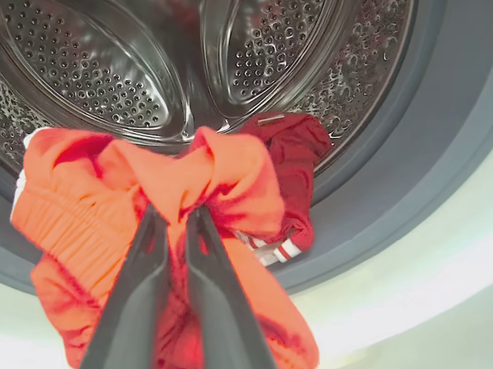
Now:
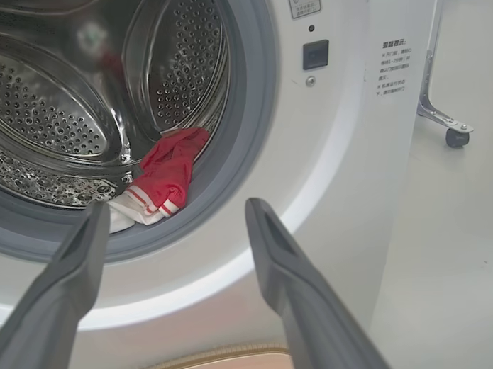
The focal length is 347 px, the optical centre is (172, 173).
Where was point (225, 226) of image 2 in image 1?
[364, 281]
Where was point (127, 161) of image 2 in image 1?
[189, 137]
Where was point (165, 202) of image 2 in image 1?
[284, 241]
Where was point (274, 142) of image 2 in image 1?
[478, 177]
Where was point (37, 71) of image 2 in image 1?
[89, 22]
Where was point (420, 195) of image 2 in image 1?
out of view
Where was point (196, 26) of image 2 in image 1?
out of view
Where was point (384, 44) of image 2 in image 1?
out of view
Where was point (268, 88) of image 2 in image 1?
out of view
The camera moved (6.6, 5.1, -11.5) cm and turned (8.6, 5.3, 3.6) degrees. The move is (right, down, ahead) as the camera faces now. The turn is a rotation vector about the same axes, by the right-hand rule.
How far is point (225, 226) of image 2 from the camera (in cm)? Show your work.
In image 1: (364, 281)
Lens distortion: small
Without the rotation = (364, 281) rotated by (-8.6, -5.3, -3.6) degrees = (341, 323)
Parallax in x = 341 - 225 = 116 px
Pixels from centre = 341 - 172 = 169 px
Depth = (focal length × move right - pixels from centre × move ahead) / parallax = (347 × 6.6 - 169 × (-11.5)) / 116 = (2290.2 - (-1943.5)) / 116 = 4233.7 / 116 = 36.5 cm
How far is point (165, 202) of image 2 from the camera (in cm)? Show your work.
In image 1: (284, 241)
Lens distortion: small
Without the rotation = (284, 241) rotated by (-8.6, -5.3, -3.6) degrees = (259, 288)
Parallax in x = 259 - 165 = 94 px
Pixels from centre = 259 - 172 = 87 px
Depth = (focal length × move right - pixels from centre × move ahead) / parallax = (347 × 6.6 - 87 × (-11.5)) / 94 = (2290.2 - (-1000.5)) / 94 = 3290.7 / 94 = 35.0 cm
